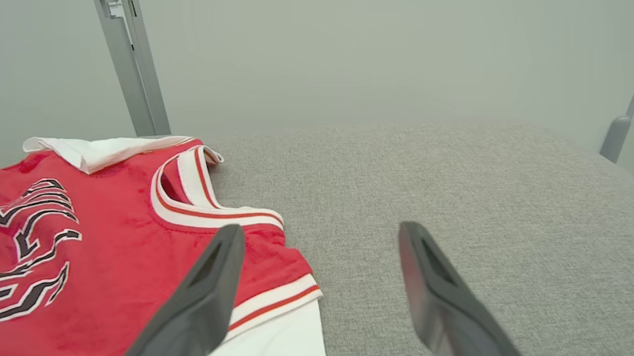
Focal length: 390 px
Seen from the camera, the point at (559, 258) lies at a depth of 0.272 m.
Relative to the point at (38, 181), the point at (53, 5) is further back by 0.342 m.
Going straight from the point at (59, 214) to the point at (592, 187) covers 0.447 m.
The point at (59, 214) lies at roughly 0.274 m from the camera.
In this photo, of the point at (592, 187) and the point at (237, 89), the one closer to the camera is the point at (592, 187).
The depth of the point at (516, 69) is 0.780 m.
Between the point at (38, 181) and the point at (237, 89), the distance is 0.479 m.
